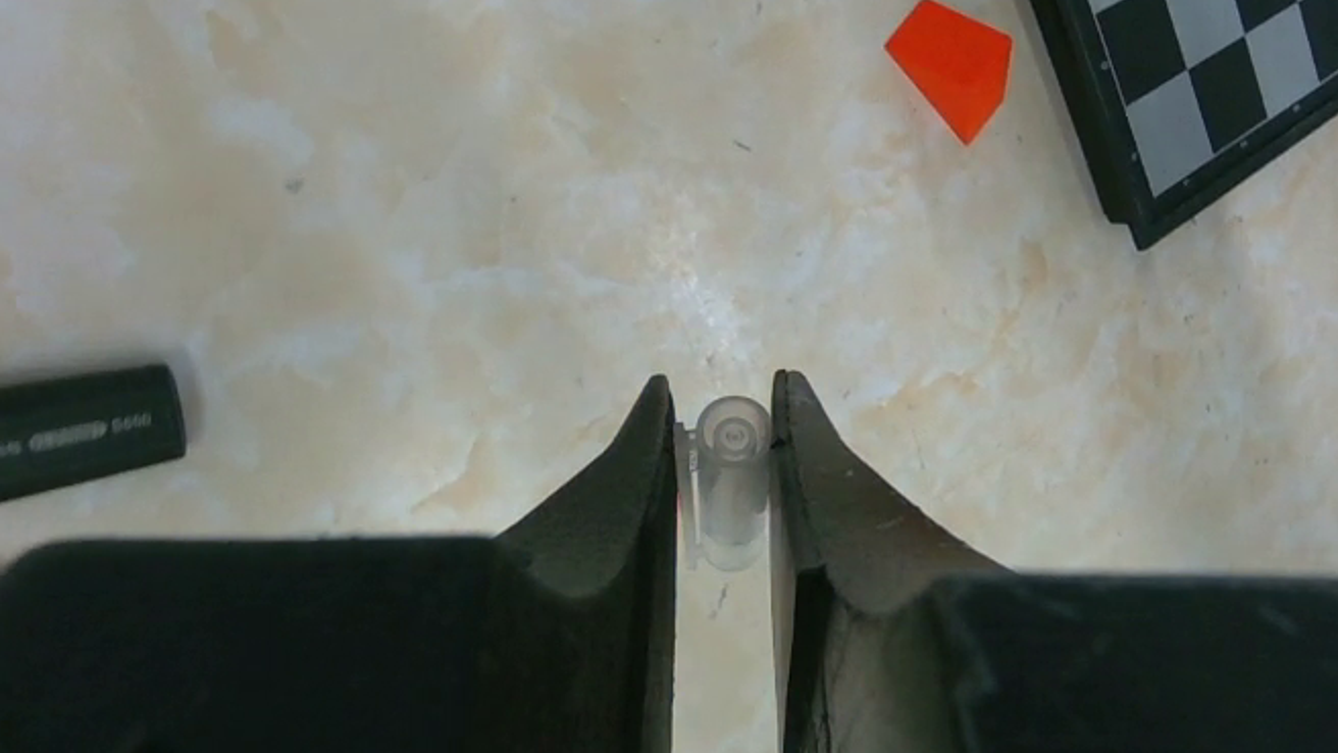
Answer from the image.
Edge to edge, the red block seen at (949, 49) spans 0.030 m.
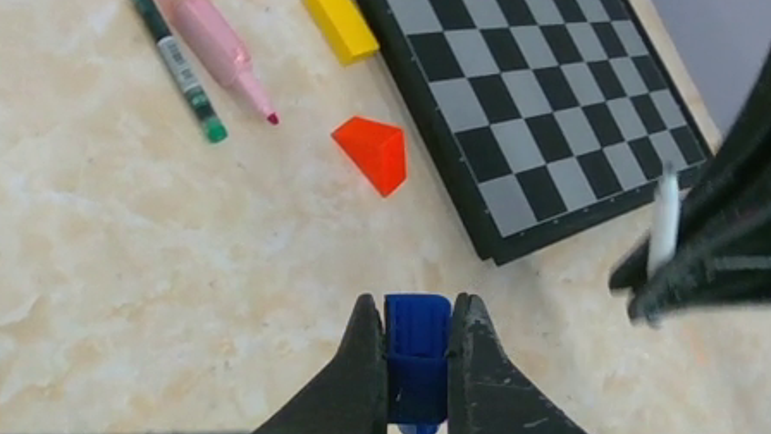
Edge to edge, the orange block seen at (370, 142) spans 0.033 m.
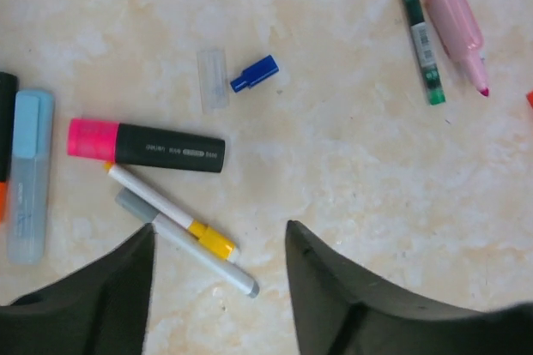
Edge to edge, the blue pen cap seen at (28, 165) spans 0.024 m.
